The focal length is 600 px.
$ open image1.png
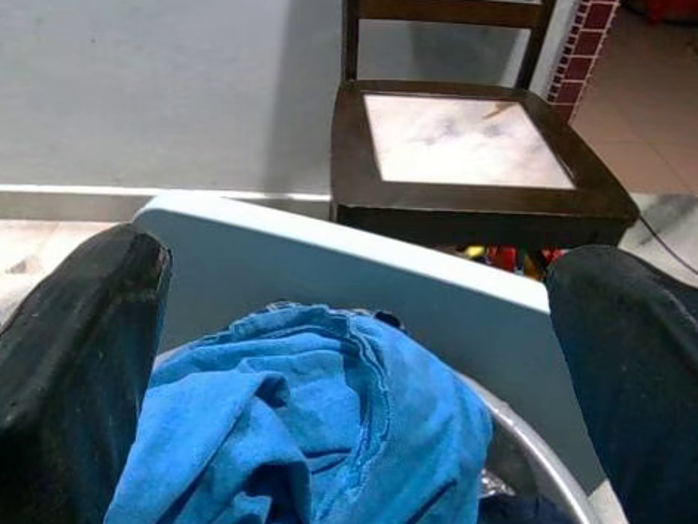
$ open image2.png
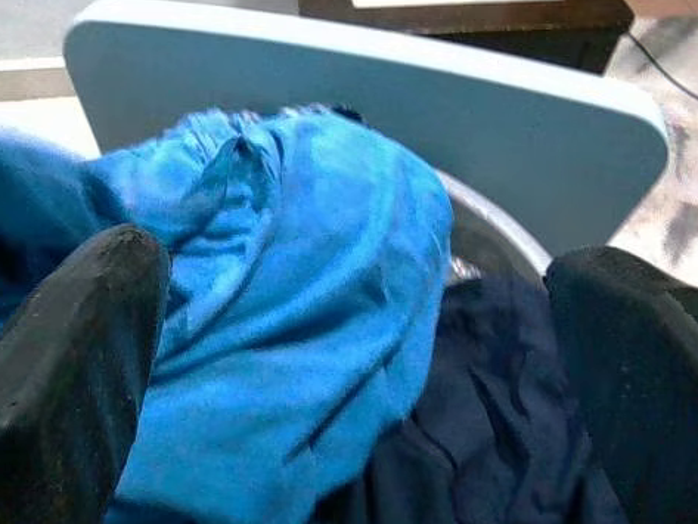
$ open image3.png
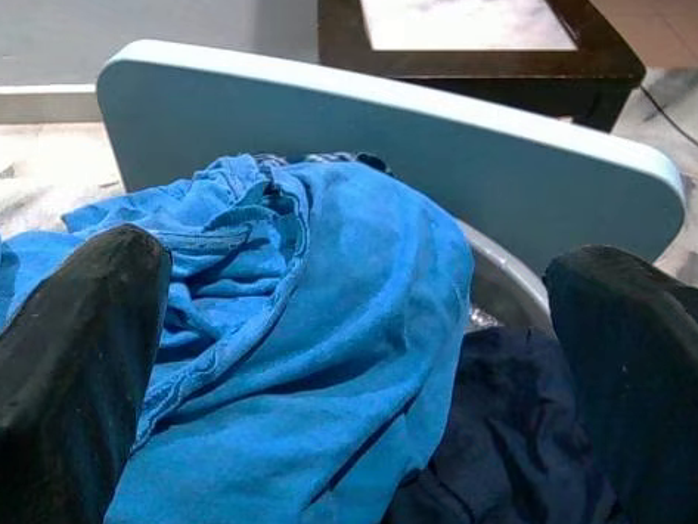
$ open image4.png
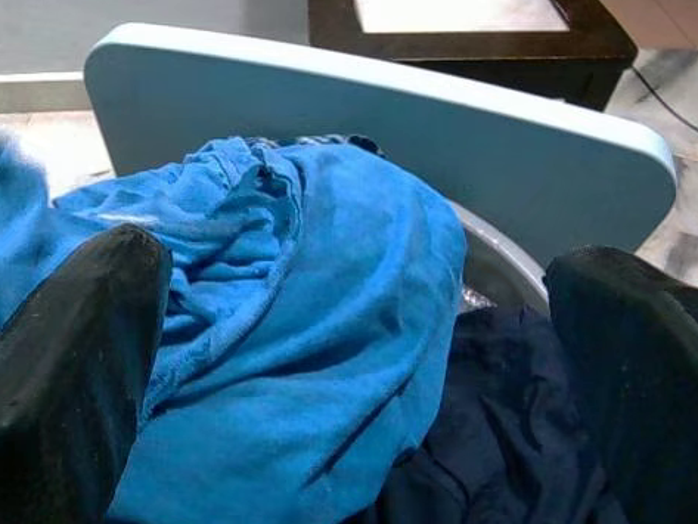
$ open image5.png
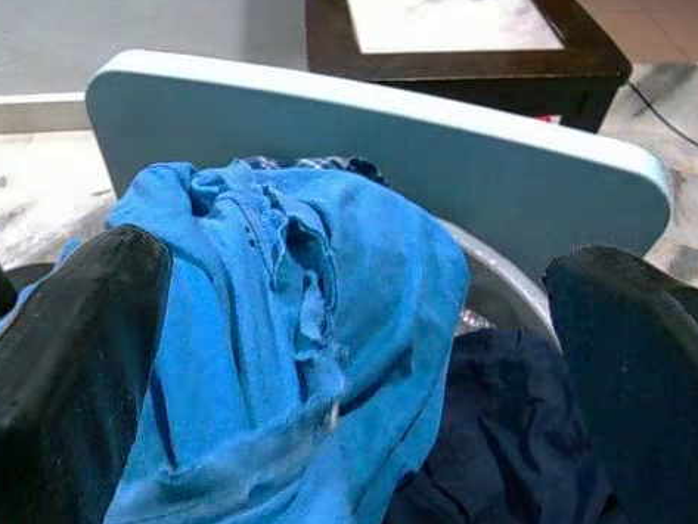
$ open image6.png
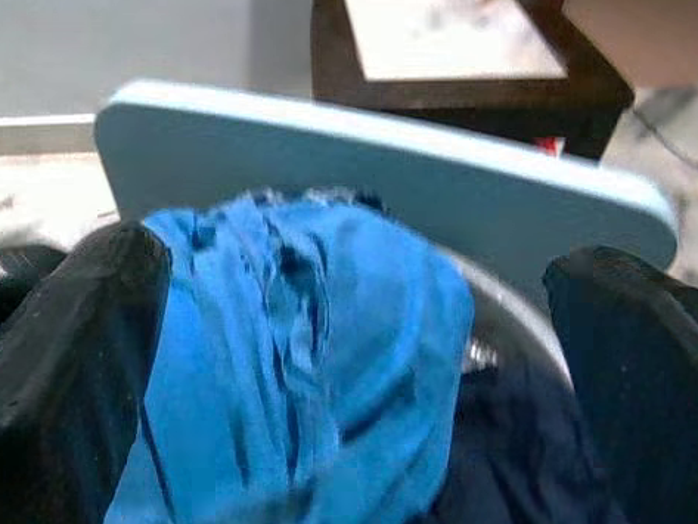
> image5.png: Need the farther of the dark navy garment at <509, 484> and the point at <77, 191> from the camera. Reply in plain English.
I think the point at <77, 191>.
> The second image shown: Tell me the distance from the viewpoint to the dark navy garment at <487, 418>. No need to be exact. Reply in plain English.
The camera is 27 centimeters from the dark navy garment at <487, 418>.
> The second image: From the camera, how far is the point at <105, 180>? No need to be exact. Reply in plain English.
About 19 centimeters from the camera.
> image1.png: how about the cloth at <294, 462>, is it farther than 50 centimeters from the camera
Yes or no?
no
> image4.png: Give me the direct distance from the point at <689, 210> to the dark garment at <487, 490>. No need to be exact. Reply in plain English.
Close to 117 centimeters.
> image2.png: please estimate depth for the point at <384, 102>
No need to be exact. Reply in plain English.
36 centimeters, roughly.
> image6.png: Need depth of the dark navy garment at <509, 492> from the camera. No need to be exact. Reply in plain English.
Around 27 centimeters.
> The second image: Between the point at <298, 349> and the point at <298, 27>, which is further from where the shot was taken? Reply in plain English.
Probably the point at <298, 27>.
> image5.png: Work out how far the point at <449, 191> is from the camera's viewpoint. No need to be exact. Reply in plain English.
Estimated at 38 centimeters.
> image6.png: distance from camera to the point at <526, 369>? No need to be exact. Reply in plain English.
32 centimeters or so.
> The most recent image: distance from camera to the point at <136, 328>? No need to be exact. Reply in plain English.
That's 8 centimeters.
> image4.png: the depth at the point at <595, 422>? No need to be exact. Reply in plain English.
Looks like 9 centimeters.
